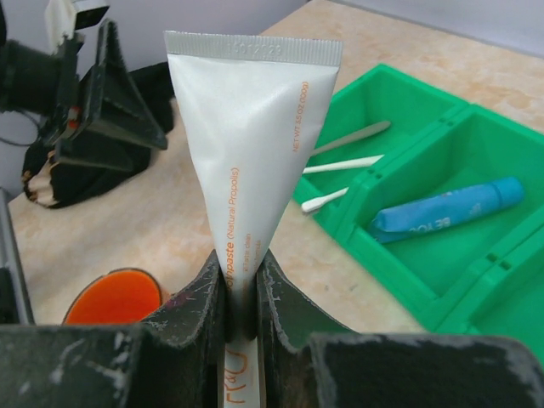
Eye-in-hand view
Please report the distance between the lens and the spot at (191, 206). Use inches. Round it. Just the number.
19

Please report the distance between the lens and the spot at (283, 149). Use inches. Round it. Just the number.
4

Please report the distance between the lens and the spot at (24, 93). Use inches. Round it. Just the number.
12

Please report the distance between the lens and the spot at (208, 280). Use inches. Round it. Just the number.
4

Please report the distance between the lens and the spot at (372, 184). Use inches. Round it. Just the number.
13

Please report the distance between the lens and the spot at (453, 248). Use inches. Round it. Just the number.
14

